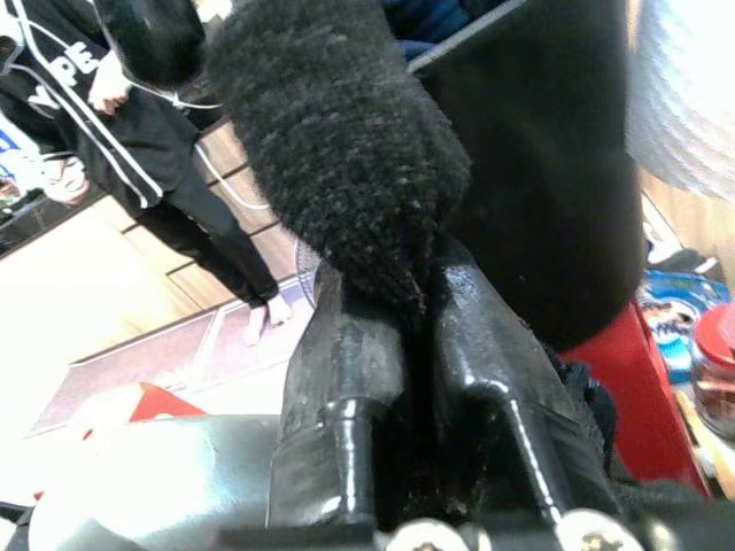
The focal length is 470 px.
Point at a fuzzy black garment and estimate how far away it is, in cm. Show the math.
Position in the image: (361, 163)
Endpoints: (266, 196), (430, 99)
Size in the image = √((430 − 266)² + (196 − 99)²) = 191 px
Actual size ≈ 2.6 cm
Distance = focal length × actual size / size in the image = 470 × 2.6 / 191 = 6.4 cm
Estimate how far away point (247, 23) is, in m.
0.062
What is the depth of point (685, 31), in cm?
18.8
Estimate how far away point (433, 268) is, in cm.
6.6
